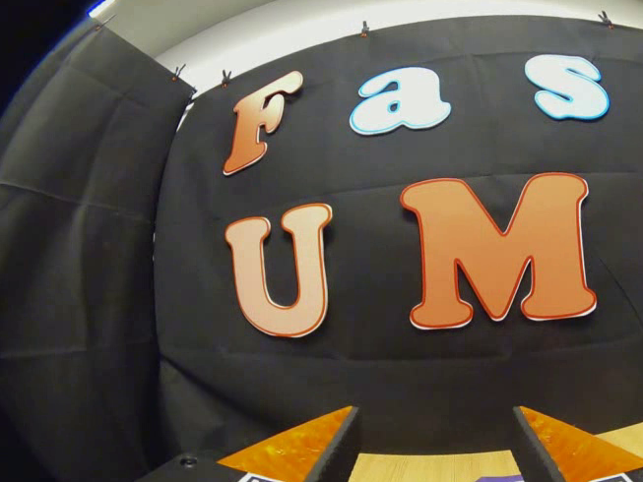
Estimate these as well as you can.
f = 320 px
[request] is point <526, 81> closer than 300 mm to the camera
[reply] No.
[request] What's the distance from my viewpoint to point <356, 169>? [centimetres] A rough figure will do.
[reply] 72 cm.
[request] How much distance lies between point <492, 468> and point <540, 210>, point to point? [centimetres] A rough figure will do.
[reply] 68 cm.
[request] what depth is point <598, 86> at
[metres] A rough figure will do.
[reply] 0.46 m.
